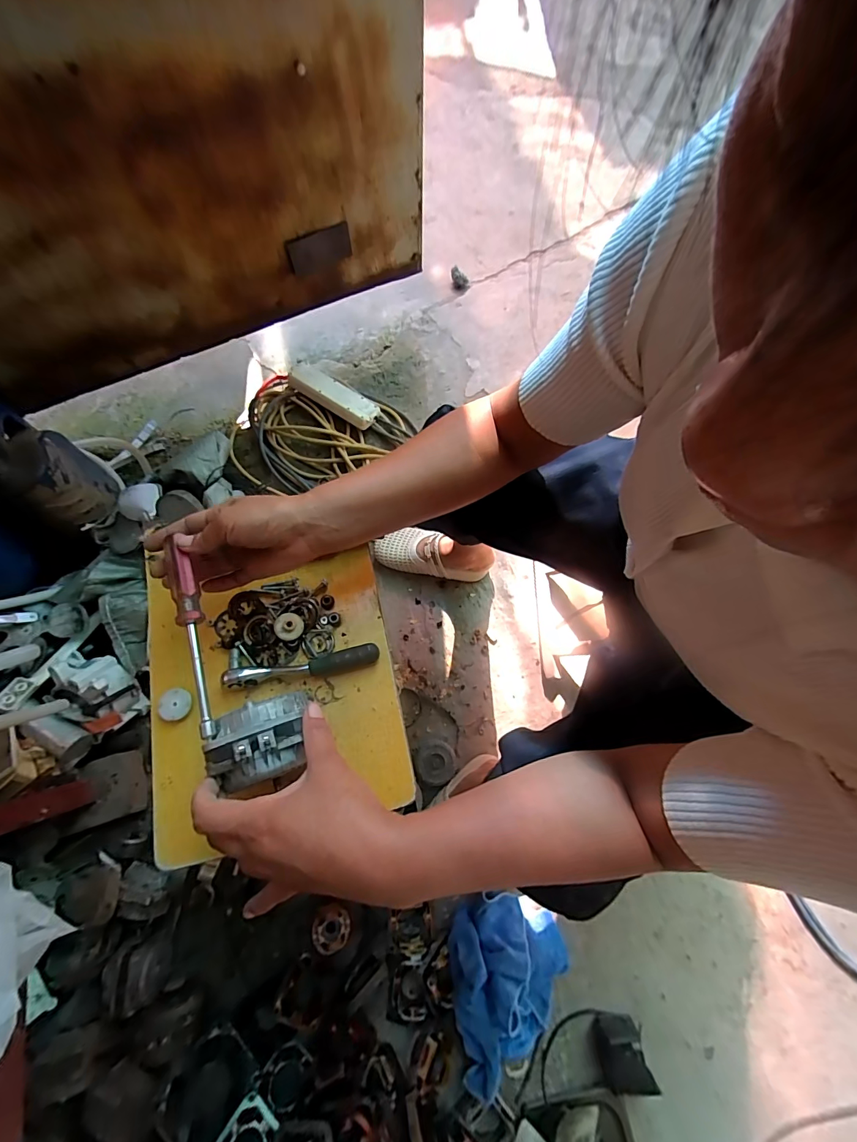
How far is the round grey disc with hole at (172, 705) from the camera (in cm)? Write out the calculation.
Edge pixels: (156, 705), (192, 705)
Actual size parallel to the image plane ≈ 3.4 cm
Size in pixels = 192 - 156 = 36 px
Focal length ≈ 410 px
Depth = focal length * actual size / size in pixels = 410 * 3.4 / 36 = 38.7 cm
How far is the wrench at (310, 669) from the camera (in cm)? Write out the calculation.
Edge pixels: (226, 670), (378, 661)
Actual size parallel to the image plane ≈ 15.3 cm
Size in pixels = sqrt((378 - 226)^2 + (670 - 661)^2) = 152 px
Depth = focal length * actual size / size in pixels = 410 * 15.3 / 152 = 41.3 cm
